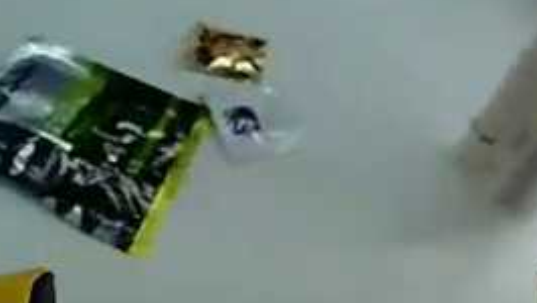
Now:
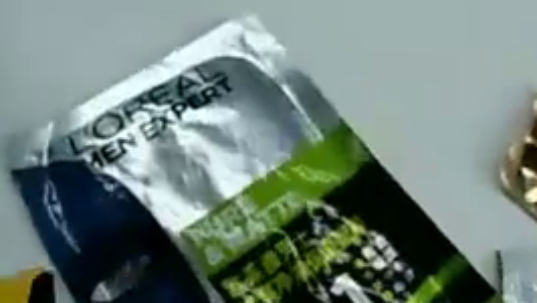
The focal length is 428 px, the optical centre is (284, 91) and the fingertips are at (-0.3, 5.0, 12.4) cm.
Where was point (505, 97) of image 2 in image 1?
[183, 26]
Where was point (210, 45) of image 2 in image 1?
[18, 54]
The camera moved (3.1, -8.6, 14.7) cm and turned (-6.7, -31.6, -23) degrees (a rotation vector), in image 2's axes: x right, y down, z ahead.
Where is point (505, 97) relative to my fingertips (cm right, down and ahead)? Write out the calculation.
In image 1: (183, 26)
Lens distortion: noticeable, but triangulation still works here
Without the rotation = (183, 26) rotated by (6.7, 31.6, 23) degrees = (468, -17)
Shift in y = -17 - 97 = -114 px
Pixels from centre = -17 - 91 = -108 px
Depth = (focal length * move down - pixels from centre * move ahead) / shift = (428 * (-8.6) - (-108) * 14.7) / (-114) = (-3680.8 - (-1587.6)) / (-114) = -2093.2 / (-114) = 18.4 cm
Right of the camera ≈ 10.6 cm
Down from the camera ≈ 0.3 cm
Offset = (right, down, depth) - fingertips = (10.6, 0.3, 18.4) - (-0.3, 5.0, 12.4) = (10.9, -4.7, 6.0) cm
Is that point where the fingertips would close? no
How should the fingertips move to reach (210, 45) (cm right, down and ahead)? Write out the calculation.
In image 1: (18, 54)
Lens distortion: too large to triangulate
Depth ≈ 17.6 cm
Right of the camera = (x - centre x) * depth / focal length = (210 - 284) * 17.6 / 428 = -3.0 cm
Down from the camera = (y - centre y) * depth / focal length = (45 - 91) * 17.6 / 428 = -1.9 cm
Offset = (right, down, depth) - fingertips = (-3.0, -1.9, 17.6) - (-0.3, 5.0, 12.4) = (-2.7, -6.9, 5.2) cm
Is that point where the fingertips would close? no
